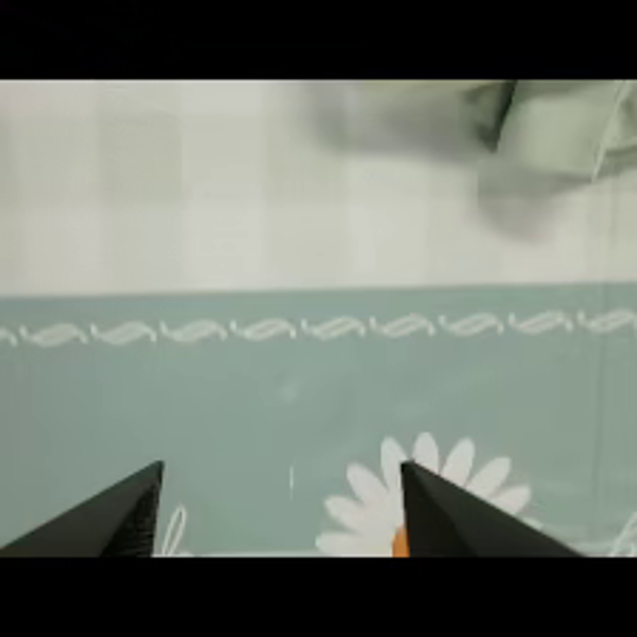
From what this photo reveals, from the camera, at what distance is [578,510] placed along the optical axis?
350mm

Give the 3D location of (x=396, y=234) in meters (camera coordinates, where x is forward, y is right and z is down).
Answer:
(0.326, 0.060, -0.060)

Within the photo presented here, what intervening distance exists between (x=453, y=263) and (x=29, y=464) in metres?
0.240

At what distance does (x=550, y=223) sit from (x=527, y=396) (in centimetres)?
8.9

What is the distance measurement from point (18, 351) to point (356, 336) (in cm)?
17.1

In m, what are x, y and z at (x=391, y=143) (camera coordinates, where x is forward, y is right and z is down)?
(0.320, 0.056, -0.104)

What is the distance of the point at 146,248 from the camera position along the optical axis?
1.063ft

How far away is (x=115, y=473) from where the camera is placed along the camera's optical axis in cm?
33.9

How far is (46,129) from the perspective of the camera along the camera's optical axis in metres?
0.314

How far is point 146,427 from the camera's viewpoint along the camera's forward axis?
1.104ft

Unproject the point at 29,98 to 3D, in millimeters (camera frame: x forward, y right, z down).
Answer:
(312, -117, -122)

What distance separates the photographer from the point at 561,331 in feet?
1.104

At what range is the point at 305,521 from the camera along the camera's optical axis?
345 mm

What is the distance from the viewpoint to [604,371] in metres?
0.340

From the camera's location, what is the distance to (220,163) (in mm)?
319

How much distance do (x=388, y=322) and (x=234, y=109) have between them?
0.424 ft

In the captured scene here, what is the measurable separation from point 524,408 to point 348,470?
9.8cm

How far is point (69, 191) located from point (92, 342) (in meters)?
0.075
